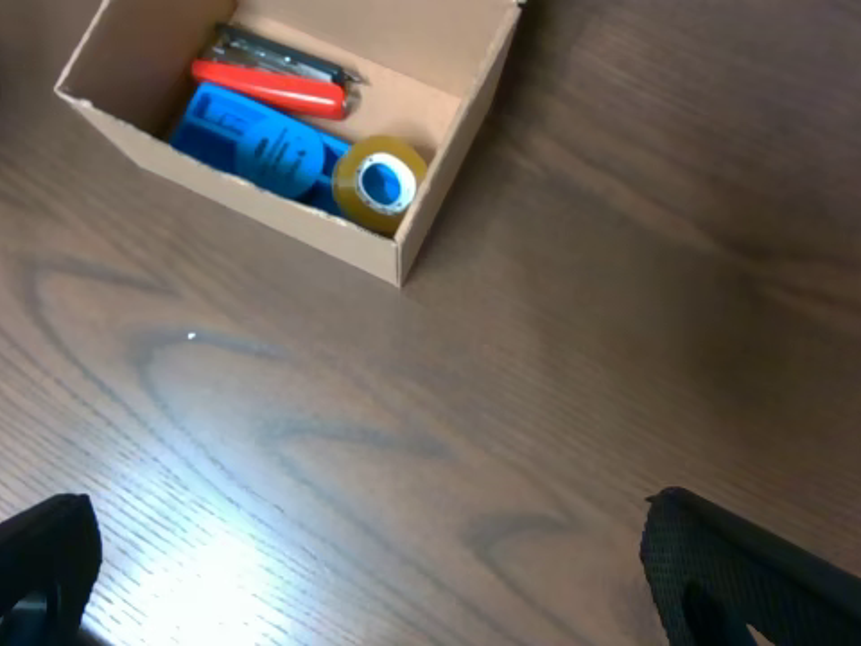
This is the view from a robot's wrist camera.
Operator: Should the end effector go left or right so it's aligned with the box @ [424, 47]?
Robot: right
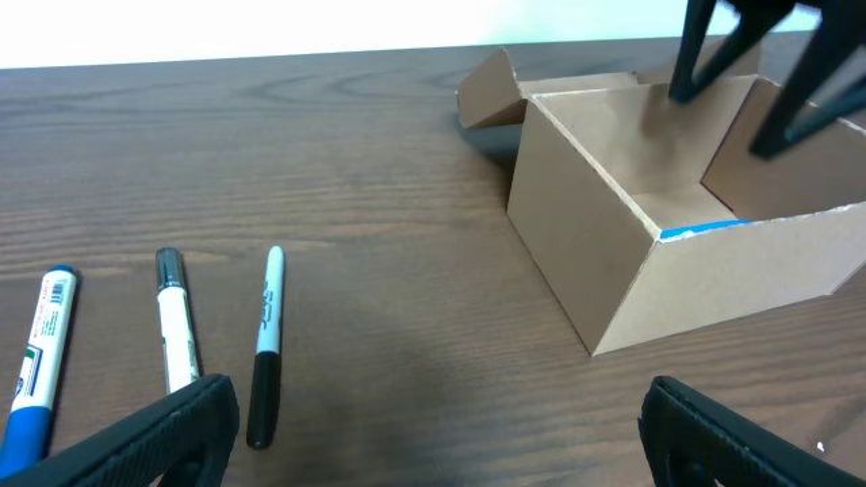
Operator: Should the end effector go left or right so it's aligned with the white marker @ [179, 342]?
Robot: left
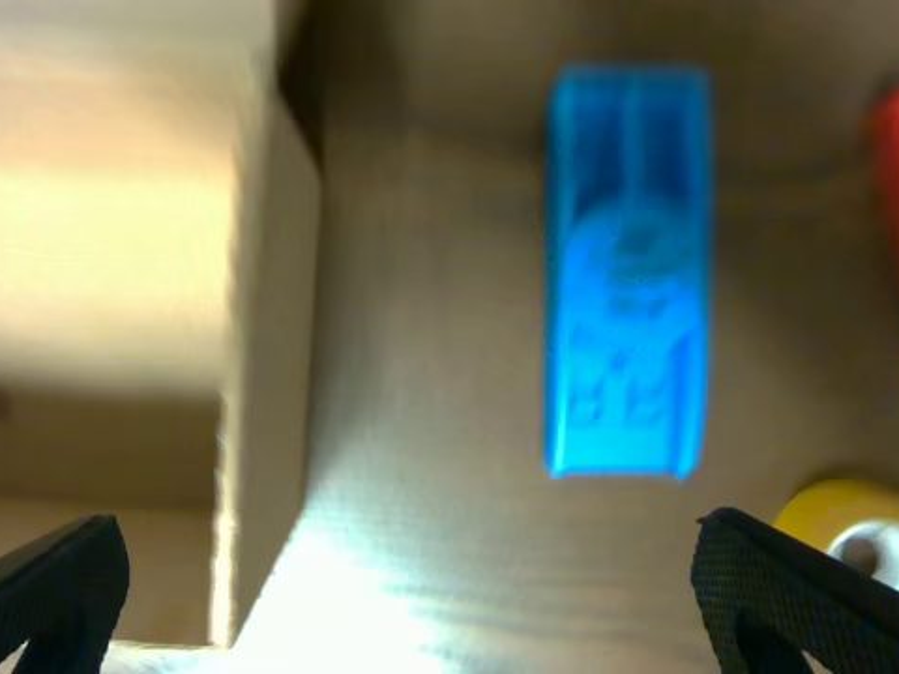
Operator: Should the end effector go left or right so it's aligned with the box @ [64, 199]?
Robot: left
